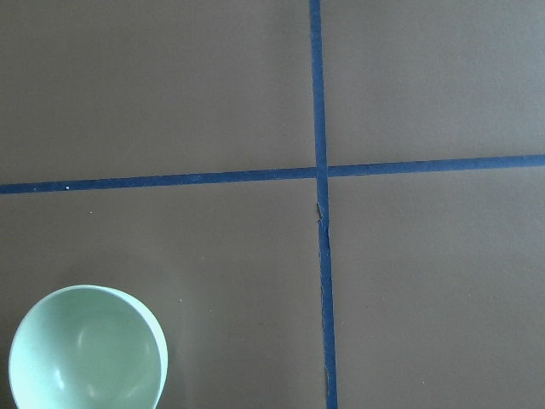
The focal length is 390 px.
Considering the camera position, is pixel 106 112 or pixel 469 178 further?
pixel 106 112

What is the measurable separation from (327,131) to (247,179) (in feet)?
0.289

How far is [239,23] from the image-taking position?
384 mm

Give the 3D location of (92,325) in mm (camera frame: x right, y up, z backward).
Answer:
(-172, -116, -374)

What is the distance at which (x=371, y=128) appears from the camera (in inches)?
14.45

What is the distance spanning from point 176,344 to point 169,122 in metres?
0.215

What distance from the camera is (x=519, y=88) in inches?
14.00

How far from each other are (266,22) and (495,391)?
1.305 feet

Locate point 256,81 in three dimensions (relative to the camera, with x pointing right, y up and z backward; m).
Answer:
(-0.016, 0.118, -0.380)

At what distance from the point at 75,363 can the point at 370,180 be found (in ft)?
1.065

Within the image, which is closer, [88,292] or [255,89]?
[88,292]

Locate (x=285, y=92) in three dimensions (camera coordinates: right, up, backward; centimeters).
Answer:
(1.2, 10.6, -37.7)

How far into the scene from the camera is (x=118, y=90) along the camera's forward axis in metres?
0.394

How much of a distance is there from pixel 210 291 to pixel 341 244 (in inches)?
5.19

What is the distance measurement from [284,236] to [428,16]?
0.245 metres

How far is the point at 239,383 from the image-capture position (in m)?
0.368

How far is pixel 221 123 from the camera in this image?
0.382 m

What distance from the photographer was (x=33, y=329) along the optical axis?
342 millimetres

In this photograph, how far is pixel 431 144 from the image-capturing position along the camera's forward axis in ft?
1.184

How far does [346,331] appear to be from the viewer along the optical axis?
36.0 cm

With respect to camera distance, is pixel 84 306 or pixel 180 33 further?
pixel 180 33
